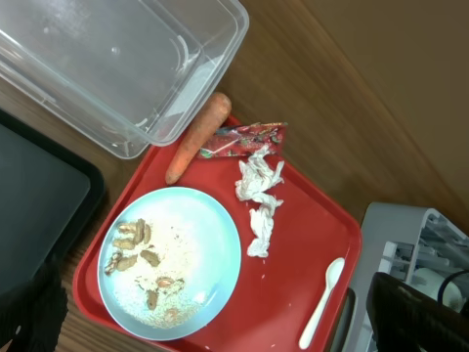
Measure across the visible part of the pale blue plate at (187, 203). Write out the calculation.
Physical size ≈ 18.2 cm
Edge pixels: (98, 263), (240, 263)
Apparent size = 240 − 98 = 142 px
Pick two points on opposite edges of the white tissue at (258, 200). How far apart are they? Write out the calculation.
Physical size ≈ 15.5 cm
Edge pixels: (257, 256), (260, 149)
Apparent size = √((260 − 257)² + (256 − 149)²) = 107 px
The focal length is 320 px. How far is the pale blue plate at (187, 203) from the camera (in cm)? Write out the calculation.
Distance = focal length × physical size ÷ apparent size = 320 × 18.2 ÷ 142 = 41.0 cm
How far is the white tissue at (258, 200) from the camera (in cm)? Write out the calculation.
Distance = focal length × physical size ÷ apparent size = 320 × 15.5 ÷ 107 = 46.4 cm
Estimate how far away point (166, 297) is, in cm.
39.1
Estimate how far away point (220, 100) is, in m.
0.391
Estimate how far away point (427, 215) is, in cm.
50.6
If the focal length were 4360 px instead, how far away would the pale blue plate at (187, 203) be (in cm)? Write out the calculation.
Distance = focal length × physical size ÷ apparent size = 4360 × 18.2 ÷ 142 = 558.8 cm
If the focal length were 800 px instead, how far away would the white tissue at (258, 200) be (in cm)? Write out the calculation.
Distance = focal length × physical size ÷ apparent size = 800 × 15.5 ÷ 107 = 115.9 cm
